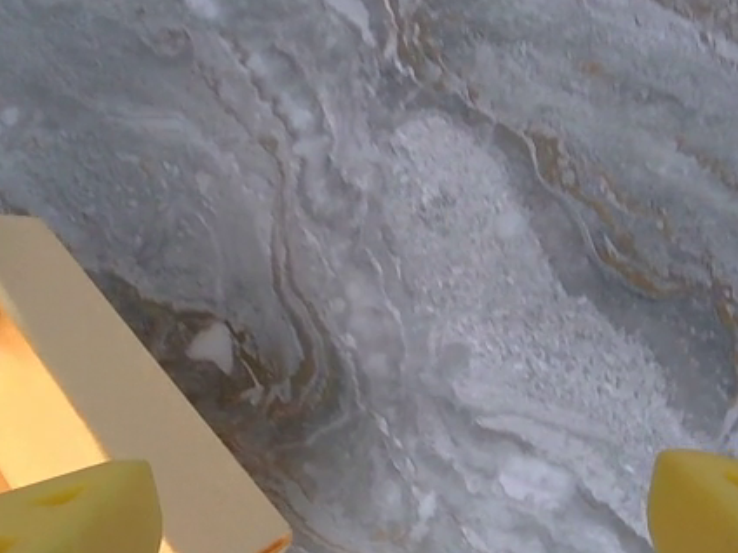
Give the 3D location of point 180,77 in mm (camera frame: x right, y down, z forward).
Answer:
(-91, -97, 327)

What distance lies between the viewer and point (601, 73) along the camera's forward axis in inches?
10.46

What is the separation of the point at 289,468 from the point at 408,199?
0.11m

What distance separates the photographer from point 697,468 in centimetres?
8.3

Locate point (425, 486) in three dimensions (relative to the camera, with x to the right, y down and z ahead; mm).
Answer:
(20, 72, 240)

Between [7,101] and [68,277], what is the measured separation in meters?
0.18

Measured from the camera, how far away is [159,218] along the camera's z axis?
305 millimetres

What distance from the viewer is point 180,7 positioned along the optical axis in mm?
341

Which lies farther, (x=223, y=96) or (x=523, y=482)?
(x=223, y=96)

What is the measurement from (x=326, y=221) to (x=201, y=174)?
2.63 inches

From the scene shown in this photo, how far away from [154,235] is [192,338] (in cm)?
5.3

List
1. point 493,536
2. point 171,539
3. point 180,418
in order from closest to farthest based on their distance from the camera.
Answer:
point 171,539
point 180,418
point 493,536

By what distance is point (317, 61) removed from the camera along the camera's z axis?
1.005ft

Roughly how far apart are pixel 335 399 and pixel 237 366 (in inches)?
1.70

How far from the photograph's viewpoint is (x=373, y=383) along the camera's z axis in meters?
0.26

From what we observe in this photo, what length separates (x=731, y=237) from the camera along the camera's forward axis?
23.4cm

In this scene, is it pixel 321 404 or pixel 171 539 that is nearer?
pixel 171 539

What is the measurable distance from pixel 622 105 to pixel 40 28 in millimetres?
304

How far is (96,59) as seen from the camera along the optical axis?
346 mm

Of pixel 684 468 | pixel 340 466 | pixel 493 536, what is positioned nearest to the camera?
pixel 684 468

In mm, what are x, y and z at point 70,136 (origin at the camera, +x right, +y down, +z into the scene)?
(-147, -69, 335)

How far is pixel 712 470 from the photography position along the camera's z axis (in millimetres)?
82

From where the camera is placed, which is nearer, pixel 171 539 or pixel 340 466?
pixel 171 539
